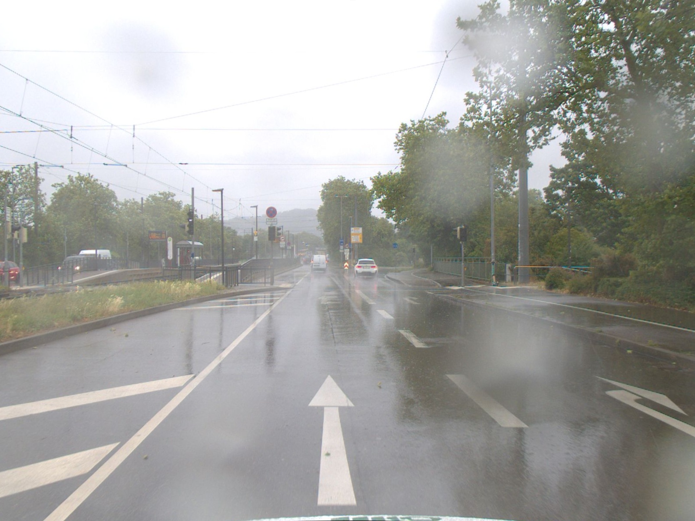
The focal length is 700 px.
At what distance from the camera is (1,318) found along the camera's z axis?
1449 cm

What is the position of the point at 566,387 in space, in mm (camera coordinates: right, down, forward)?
(2723, 1511, 8723)

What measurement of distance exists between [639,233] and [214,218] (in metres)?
22.6

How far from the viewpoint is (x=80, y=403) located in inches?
298

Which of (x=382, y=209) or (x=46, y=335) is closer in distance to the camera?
(x=46, y=335)

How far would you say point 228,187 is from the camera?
37276mm

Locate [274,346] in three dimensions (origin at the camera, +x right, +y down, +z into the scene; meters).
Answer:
(-3.93, 4.42, 37.90)

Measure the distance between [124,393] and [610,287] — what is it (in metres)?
18.6

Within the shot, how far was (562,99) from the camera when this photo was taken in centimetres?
1932

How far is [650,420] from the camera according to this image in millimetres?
6836

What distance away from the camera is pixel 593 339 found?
47.1 feet

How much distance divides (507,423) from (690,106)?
16505mm

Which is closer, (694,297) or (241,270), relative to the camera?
(694,297)

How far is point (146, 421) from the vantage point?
6739mm

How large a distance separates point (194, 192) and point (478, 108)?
17.4 metres

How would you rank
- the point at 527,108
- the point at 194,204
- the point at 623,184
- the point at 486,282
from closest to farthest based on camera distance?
the point at 527,108
the point at 623,184
the point at 194,204
the point at 486,282

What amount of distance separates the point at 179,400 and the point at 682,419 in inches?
205

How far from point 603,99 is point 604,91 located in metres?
0.30

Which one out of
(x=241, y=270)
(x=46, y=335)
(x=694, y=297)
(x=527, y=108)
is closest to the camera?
(x=46, y=335)

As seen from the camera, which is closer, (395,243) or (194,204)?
(194,204)

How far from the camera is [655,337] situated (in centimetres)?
1281

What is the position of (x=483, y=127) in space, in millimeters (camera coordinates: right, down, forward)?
(3906, -3645, 20106)

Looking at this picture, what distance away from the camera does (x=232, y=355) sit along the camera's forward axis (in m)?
11.3
